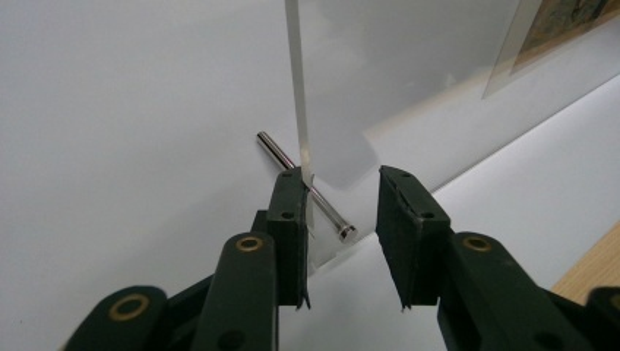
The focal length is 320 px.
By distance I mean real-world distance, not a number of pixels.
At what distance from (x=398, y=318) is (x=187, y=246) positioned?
3.48 inches

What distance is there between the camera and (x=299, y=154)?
0.509ft

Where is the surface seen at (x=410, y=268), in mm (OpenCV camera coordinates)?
(25, 23, 78)

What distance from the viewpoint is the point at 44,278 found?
118 mm

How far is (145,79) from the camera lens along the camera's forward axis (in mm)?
171

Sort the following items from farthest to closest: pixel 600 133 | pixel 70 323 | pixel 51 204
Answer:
pixel 600 133 > pixel 51 204 > pixel 70 323

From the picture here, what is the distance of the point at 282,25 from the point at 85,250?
166 millimetres

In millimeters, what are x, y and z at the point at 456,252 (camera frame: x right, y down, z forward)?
(31, 16, 68)

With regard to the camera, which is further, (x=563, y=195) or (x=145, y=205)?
(x=563, y=195)

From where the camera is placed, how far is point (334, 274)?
0.13m

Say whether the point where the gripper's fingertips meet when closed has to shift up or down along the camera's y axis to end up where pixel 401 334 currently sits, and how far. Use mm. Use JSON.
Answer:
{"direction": "down", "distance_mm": 53}

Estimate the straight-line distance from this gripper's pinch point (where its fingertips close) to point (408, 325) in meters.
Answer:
0.06

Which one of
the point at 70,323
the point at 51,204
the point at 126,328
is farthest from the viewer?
the point at 51,204

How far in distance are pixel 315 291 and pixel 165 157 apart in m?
0.09

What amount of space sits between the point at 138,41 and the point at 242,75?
67 mm

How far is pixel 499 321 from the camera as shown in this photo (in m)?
0.05

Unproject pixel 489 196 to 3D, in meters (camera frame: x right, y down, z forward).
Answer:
(0.090, 0.011, 0.159)

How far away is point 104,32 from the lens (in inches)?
7.36

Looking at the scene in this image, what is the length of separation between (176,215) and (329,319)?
0.249ft

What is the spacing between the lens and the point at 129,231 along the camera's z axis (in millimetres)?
129

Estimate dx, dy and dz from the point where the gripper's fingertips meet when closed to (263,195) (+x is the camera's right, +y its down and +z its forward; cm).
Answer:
(-3.0, 0.1, 2.9)

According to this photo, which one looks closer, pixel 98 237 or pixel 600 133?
pixel 98 237

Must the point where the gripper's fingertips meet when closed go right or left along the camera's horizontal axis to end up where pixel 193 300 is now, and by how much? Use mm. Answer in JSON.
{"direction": "left", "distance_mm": 34}

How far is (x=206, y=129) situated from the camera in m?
0.16

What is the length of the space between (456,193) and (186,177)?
0.13 metres

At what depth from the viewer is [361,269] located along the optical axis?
13.3 cm

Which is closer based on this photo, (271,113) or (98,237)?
(98,237)
